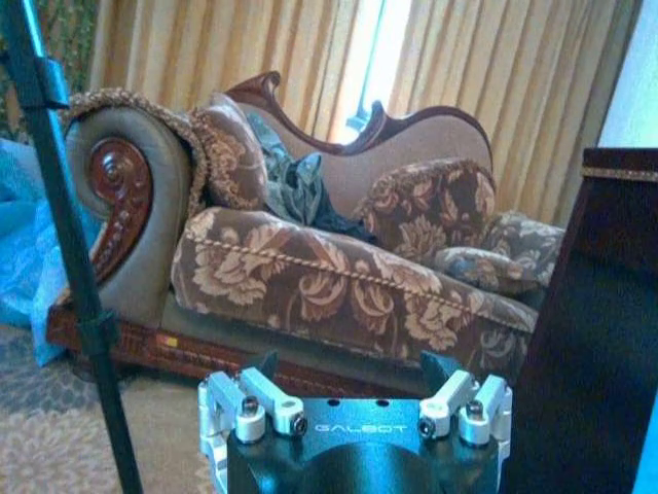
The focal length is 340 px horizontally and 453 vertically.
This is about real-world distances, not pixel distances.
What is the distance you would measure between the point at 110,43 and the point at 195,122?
1.725m

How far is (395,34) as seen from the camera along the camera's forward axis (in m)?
2.376

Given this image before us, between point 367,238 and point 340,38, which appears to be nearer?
point 367,238

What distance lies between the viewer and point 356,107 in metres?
2.398

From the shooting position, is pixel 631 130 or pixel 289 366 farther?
pixel 631 130

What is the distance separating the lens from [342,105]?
2381 millimetres

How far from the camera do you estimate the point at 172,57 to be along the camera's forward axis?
87.59 inches

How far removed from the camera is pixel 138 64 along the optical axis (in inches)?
84.31

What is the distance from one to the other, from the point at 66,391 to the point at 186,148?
23.46 inches

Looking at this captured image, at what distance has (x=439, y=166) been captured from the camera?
173.3 centimetres

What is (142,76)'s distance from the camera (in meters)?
2.160

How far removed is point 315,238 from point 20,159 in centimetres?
118.2

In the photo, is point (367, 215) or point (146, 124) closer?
point (146, 124)

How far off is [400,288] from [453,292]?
7.90 inches

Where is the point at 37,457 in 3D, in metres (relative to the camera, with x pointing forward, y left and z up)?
(0.739, 0.659, -0.345)

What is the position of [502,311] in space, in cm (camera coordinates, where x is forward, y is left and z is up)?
(112.9, -57.0, -15.4)

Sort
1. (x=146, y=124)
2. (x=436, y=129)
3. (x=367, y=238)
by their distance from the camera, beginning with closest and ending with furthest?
1. (x=146, y=124)
2. (x=367, y=238)
3. (x=436, y=129)

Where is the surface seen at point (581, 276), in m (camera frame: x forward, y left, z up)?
(0.702, -0.522, -0.041)

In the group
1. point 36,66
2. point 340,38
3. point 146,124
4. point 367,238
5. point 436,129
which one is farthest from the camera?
point 340,38

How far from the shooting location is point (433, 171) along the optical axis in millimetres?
1719

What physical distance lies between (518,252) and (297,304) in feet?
3.657

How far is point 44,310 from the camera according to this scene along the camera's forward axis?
2.951ft

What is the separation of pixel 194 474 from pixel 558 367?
86.0 cm
